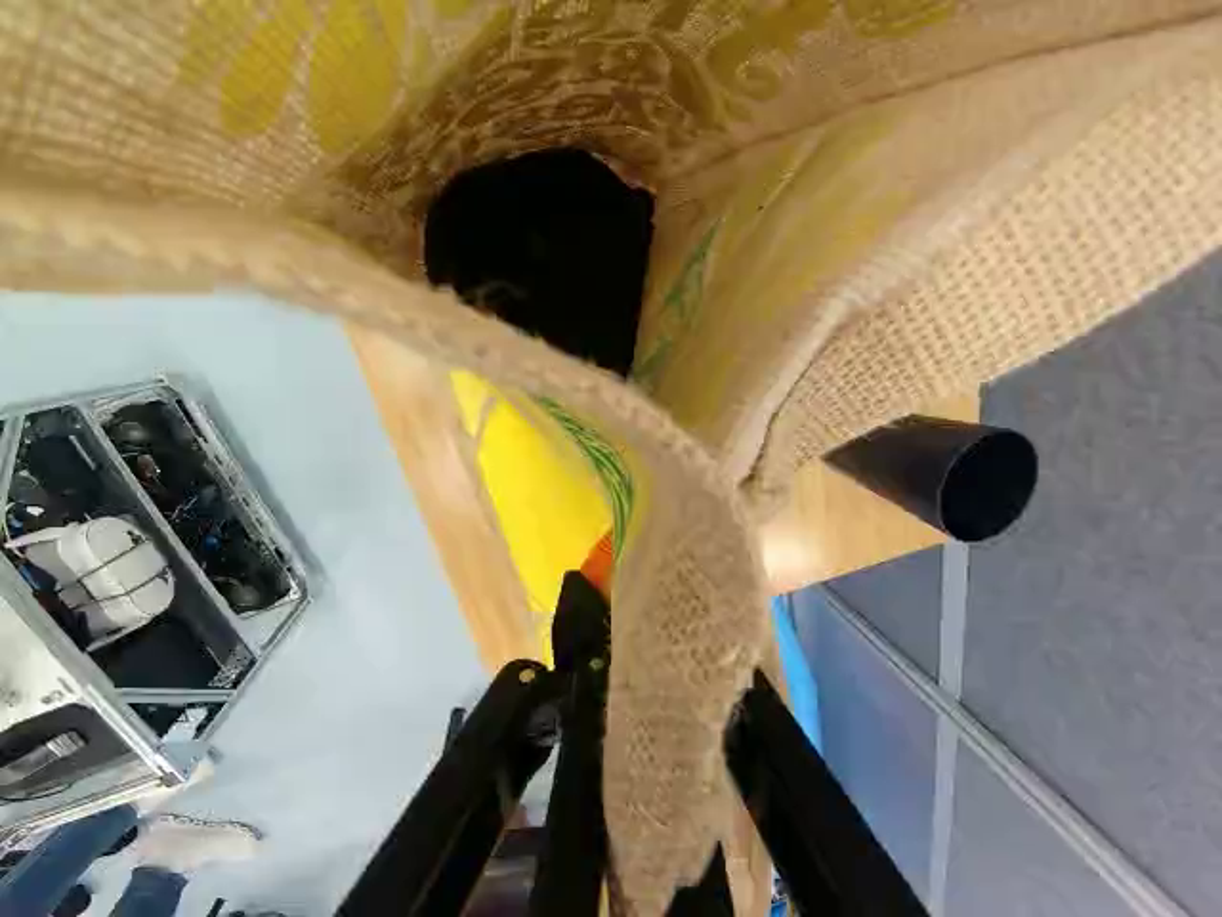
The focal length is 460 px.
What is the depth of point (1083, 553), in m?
0.483
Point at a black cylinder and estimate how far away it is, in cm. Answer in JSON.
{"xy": [909, 449], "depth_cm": 35.6}
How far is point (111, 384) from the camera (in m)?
0.914
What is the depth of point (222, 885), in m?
1.372
